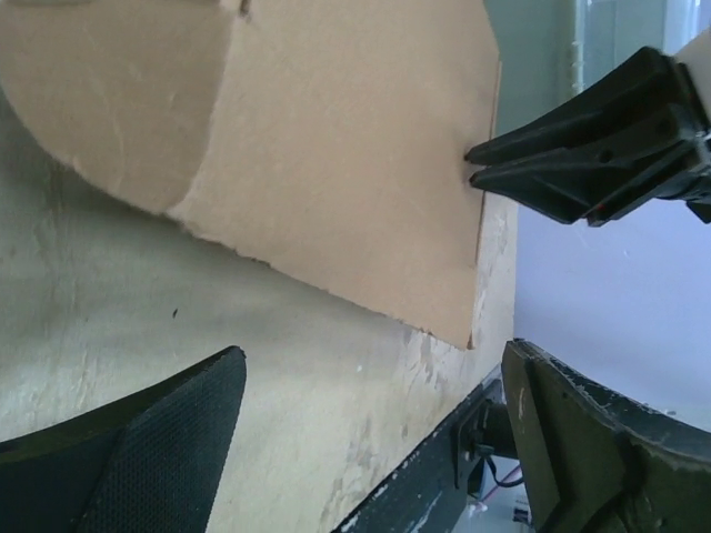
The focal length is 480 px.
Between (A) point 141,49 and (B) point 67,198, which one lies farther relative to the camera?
(B) point 67,198

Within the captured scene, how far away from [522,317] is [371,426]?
1.868 ft

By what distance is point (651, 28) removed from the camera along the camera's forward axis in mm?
432

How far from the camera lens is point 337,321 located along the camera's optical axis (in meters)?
0.295

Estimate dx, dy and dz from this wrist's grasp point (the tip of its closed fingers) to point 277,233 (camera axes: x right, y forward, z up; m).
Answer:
(-0.032, 0.003, 0.036)

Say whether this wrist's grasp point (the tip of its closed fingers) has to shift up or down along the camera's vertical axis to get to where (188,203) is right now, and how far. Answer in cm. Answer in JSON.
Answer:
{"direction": "up", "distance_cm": 4.1}

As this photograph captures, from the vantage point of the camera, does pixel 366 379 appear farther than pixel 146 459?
Yes

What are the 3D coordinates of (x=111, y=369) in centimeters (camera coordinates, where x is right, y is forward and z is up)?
(-8.2, 17.0, -3.5)

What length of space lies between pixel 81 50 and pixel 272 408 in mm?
177

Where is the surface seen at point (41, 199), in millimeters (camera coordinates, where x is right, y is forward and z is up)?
(-92, 150, 20)

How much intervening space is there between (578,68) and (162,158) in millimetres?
467

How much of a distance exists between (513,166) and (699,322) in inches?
24.48

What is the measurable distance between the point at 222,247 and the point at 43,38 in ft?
0.341

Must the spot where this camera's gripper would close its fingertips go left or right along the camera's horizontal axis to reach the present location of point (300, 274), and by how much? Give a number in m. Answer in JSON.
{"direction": "left", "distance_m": 0.026}

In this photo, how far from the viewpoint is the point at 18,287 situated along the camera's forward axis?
0.146 metres

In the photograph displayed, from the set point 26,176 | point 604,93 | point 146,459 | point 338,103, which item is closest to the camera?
point 146,459

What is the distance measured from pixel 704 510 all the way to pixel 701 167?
25.4cm

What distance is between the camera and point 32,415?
15.0 centimetres

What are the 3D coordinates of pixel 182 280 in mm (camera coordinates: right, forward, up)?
(-67, 194, -5)

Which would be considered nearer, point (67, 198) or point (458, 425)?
point (67, 198)

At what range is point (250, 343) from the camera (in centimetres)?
23.0

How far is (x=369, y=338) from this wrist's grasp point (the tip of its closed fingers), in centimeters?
18.7

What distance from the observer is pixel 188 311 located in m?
0.198

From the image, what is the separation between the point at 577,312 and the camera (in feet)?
2.574

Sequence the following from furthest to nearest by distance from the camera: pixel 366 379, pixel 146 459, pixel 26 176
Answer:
pixel 366 379 → pixel 26 176 → pixel 146 459

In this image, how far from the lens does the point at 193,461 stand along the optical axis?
121 mm

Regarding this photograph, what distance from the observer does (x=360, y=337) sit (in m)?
0.322
